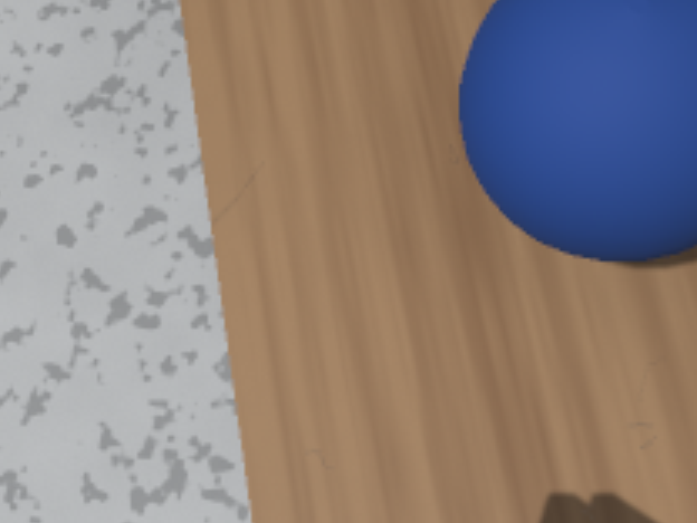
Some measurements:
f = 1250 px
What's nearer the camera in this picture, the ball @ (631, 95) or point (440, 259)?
The ball @ (631, 95).
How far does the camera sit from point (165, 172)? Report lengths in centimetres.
31.8 cm.
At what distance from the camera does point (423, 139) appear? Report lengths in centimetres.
31.0 cm.
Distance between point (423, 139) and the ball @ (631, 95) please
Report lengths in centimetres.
8.0 cm.
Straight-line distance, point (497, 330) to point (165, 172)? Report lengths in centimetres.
9.3 cm.
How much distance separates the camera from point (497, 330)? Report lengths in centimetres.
28.8 cm.
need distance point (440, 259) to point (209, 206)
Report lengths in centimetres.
5.9 cm.
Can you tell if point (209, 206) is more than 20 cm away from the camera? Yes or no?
Yes.
